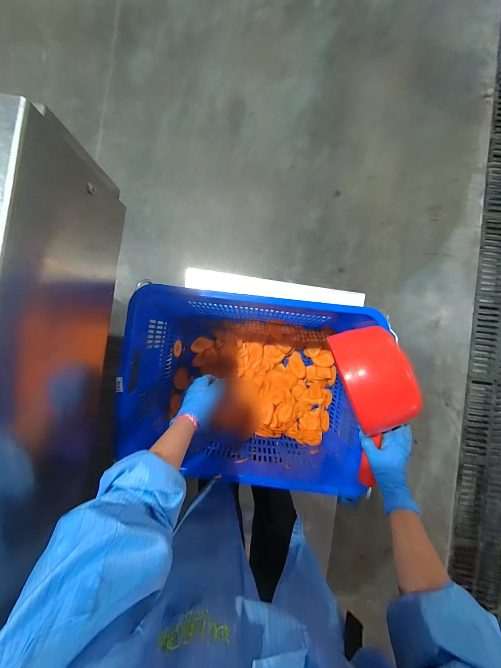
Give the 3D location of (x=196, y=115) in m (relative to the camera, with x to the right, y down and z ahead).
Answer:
(-0.438, -1.785, 2.163)

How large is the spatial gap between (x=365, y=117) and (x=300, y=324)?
1.84 meters

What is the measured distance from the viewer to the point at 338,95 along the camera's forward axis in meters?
1.82

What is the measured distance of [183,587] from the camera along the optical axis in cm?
44.4

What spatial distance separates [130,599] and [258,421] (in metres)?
0.61

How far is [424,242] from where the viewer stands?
72.59 inches

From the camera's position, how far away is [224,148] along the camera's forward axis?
201.0cm

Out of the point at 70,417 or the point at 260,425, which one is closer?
the point at 70,417

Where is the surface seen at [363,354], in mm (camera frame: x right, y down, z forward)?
(194, 36, 456)

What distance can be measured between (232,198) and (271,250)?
1.639ft

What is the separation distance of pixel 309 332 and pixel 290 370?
0.14 meters

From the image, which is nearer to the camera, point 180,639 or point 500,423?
point 180,639

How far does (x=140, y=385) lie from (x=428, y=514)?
2289 millimetres

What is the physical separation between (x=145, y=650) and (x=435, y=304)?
2.24 m

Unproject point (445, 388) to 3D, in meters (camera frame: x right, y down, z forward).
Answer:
(1.369, 0.384, 1.857)

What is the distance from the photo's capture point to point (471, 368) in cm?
195.6

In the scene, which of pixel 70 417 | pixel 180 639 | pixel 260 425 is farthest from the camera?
pixel 260 425

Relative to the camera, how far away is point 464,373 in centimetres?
186.7

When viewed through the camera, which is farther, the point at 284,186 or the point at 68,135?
the point at 284,186

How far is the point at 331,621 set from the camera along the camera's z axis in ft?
1.47

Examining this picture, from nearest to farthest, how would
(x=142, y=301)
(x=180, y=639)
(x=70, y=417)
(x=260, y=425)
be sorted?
(x=180, y=639) → (x=70, y=417) → (x=142, y=301) → (x=260, y=425)

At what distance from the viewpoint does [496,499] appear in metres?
1.89

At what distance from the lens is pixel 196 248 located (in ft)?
6.46
